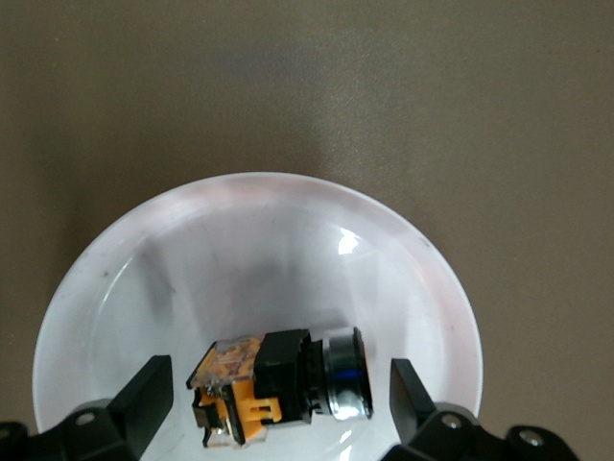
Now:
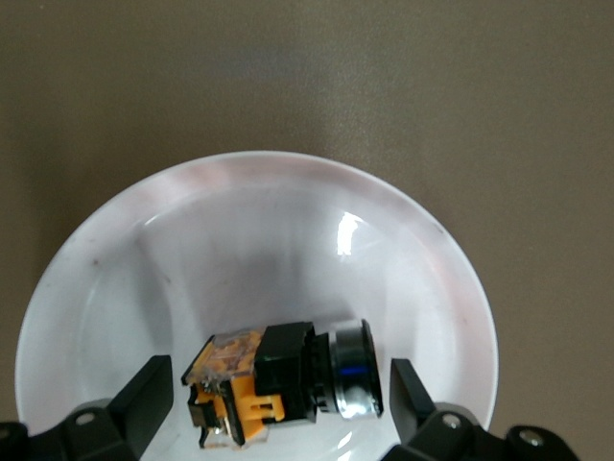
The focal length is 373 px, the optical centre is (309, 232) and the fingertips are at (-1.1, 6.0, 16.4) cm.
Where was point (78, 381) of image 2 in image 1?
[89, 384]
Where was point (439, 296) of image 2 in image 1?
[428, 304]
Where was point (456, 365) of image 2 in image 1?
[444, 369]
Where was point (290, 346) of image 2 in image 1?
[287, 352]
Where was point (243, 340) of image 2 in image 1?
[243, 346]
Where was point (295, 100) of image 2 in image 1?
[292, 122]
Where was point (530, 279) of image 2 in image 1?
[514, 288]
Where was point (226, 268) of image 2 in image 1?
[228, 279]
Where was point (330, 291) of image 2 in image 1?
[325, 300]
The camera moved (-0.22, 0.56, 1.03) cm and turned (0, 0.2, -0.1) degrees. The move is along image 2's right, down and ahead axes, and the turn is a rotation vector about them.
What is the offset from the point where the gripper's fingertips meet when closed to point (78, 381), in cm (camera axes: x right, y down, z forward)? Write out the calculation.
In image 1: (89, 384)
Lens distortion: small
Corrected for the turn = (89, 384) rotated by (0, -0.2, 0.1) degrees = (87, 384)
Parallax in x = 87 − 78 = 9 px, too small to triangulate
Depth by eye ≈ 15.0 cm
Right of the camera ≈ -9.4 cm
Down from the camera ≈ 6.1 cm
From the fingertips = (right, down, depth) − fingertips = (-9.4, 6.1, 15.0) − (-1.1, 6.0, 16.4) = (-8.3, 0.1, -1.4) cm
If I closed now, would that point be between the fingertips? no
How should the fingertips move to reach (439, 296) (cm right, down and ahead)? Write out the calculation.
In image 1: (428, 304)
Lens distortion: small
Corrected for the turn = (428, 304) rotated by (0, -0.2, 0.1) degrees = (426, 304)
Parallax in x = 426 − 439 = -13 px
Pixels from centre = 426 − 309 = 117 px
Depth = (focal length × move right − pixels from centre × move ahead) / parallax = (373 × (-0.22) − 117 × 1.03) / (-13) = (-82.06 − 120.51) / (-13) = -202.57 / (-13) = 15.6 cm
Right of the camera = (x − centre x) × depth / focal length = (439 − 309) × 15.6 / 373 = 5.4 cm
Down from the camera = (y − centre y) × depth / focal length = (296 − 232) × 15.6 / 373 = 2.7 cm
From the fingertips = (right, down, depth) − fingertips = (5.4, 2.7, 15.6) − (-1.1, 6.0, 16.4) = (6.5, -3.3, -0.8) cm
If I closed now, would that point be between the fingertips? no
